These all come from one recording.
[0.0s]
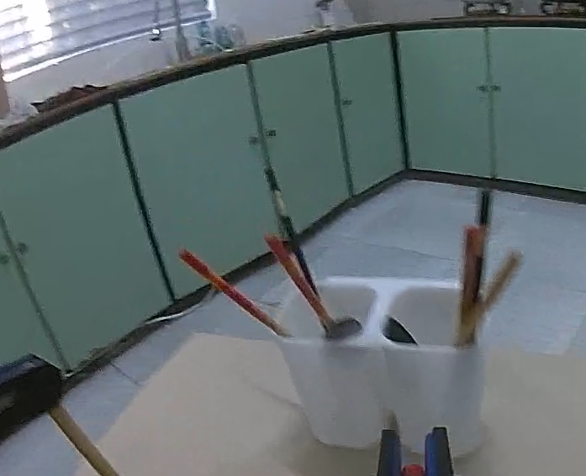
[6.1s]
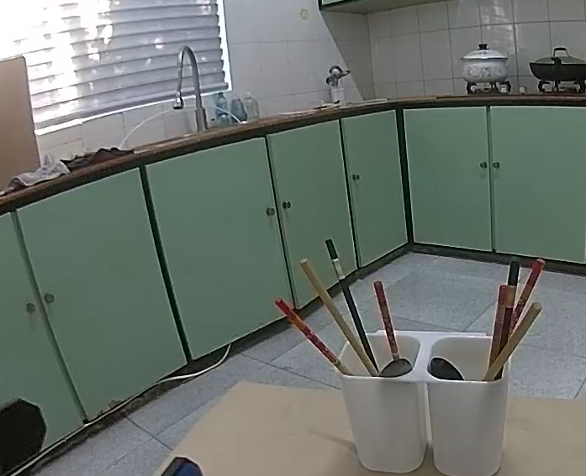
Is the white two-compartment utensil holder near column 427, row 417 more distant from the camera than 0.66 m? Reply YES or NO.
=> NO
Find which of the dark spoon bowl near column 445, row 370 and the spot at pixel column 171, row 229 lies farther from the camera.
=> spot at pixel column 171, row 229
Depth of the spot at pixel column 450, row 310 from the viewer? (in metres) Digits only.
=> 1.90
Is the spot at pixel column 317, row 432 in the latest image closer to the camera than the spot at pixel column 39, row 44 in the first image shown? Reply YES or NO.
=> YES
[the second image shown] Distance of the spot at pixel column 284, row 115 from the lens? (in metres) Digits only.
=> 2.11
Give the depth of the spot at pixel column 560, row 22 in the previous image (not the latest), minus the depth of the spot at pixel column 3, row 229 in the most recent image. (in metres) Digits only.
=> 0.41
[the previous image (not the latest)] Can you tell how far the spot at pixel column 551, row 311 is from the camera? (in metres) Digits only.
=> 1.30
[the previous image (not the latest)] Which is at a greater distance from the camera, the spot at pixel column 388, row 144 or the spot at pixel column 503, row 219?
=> spot at pixel column 388, row 144
